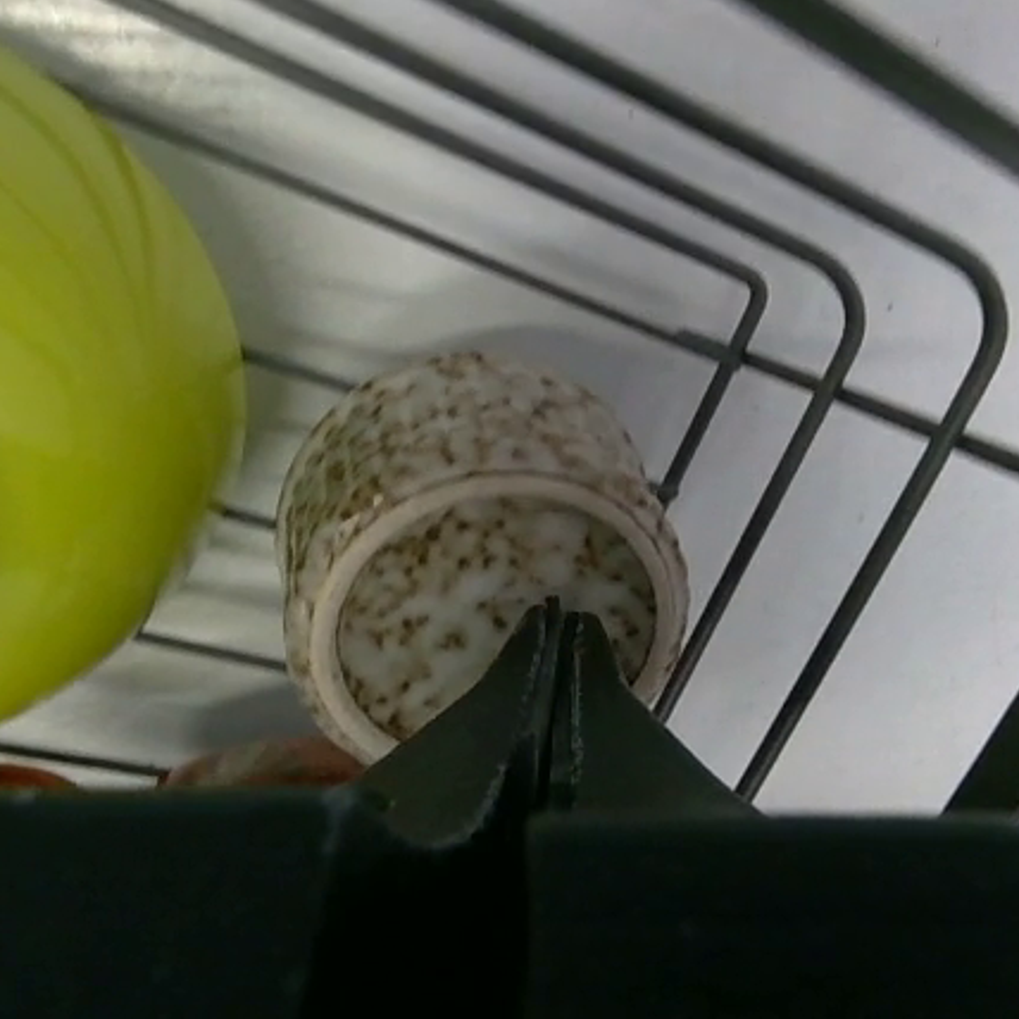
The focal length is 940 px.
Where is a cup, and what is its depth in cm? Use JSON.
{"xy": [477, 546], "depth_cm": 13.8}
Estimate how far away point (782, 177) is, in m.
0.20
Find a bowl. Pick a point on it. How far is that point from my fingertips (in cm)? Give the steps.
Where the fingertips would meet: at (566, 626), depth ≈ 14.9 cm
Bowl: at (13, 389), depth ≈ 10.8 cm
Forward = object depth − fingertip depth = 10.8 − 14.9 = -4.1 cm
Right of the fingertips ≈ -6.3 cm
Down from the fingertips ≈ -3.2 cm
Total distance = √(forward² + right² + down²) = √((-4.1)² + (-6.3)² + (-3.2)²) = 8.2 cm
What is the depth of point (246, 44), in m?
0.16
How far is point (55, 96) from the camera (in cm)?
13.3
